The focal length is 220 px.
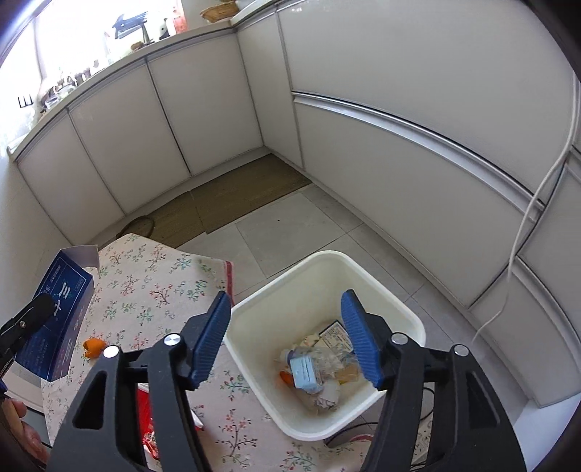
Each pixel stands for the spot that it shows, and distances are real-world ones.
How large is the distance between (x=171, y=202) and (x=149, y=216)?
143 millimetres

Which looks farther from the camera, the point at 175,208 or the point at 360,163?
the point at 175,208

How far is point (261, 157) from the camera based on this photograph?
1.16m

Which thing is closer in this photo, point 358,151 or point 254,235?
point 358,151

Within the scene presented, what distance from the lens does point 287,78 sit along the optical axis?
587 mm

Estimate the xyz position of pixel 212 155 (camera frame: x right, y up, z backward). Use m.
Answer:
(-0.361, 0.413, -1.001)

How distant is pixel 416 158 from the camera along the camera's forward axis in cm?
36.4

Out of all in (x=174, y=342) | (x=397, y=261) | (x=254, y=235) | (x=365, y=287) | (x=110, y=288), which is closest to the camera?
(x=174, y=342)

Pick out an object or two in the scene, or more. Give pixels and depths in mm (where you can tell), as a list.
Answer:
- white rectangular plastic bin (381,287): 295 mm
- pale blue drink carton (304,374)
- brown woven mat (236,203): 932 mm

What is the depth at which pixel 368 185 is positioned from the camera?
551mm

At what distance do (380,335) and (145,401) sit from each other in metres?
0.32

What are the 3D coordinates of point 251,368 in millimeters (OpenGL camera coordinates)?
(-49, -182, -278)

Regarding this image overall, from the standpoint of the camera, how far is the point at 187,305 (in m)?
0.33

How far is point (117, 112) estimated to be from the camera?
61.5 centimetres

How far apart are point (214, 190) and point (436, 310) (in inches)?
40.47

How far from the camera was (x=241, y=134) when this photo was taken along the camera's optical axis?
1001 mm

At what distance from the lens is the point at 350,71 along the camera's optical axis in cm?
37.3

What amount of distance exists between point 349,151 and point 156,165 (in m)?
0.84
